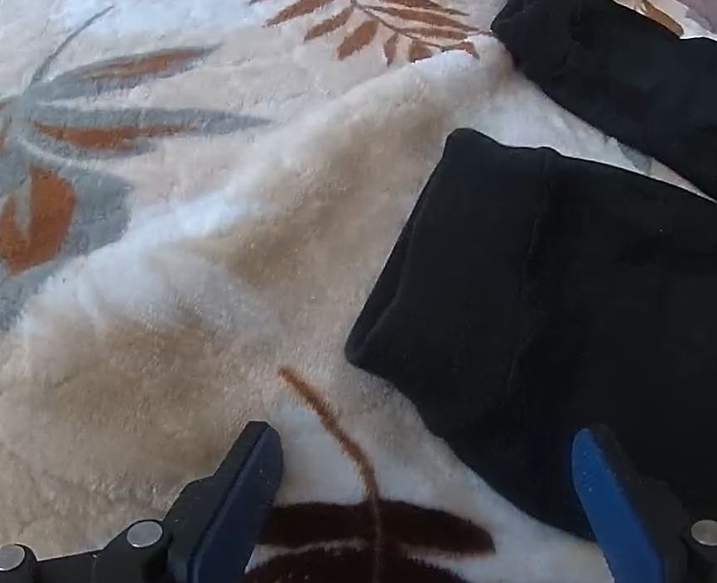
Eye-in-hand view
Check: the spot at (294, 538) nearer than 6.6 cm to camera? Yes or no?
No
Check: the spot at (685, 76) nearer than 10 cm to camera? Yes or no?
No
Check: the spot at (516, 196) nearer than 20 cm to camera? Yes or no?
Yes
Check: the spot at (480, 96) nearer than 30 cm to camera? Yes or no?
Yes
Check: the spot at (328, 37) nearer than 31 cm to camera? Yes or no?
Yes
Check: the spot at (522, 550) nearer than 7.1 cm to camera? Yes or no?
No
